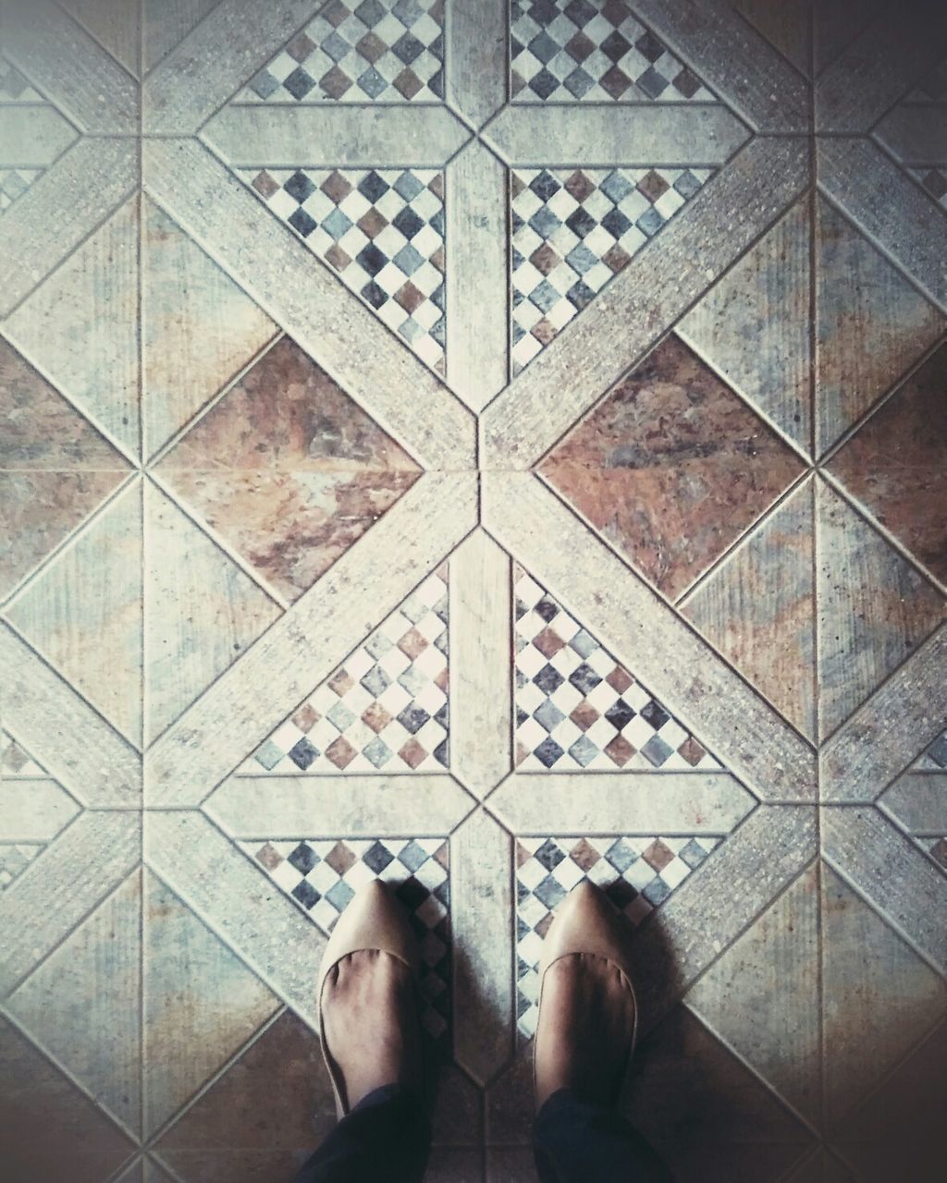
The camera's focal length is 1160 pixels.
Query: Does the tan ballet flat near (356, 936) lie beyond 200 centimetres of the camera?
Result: no
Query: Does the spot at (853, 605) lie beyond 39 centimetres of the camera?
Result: yes
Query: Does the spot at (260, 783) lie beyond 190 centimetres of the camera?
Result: no
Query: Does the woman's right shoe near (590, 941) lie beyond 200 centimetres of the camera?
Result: no
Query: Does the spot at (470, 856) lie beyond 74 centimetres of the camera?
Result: yes
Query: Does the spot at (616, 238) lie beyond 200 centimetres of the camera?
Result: no
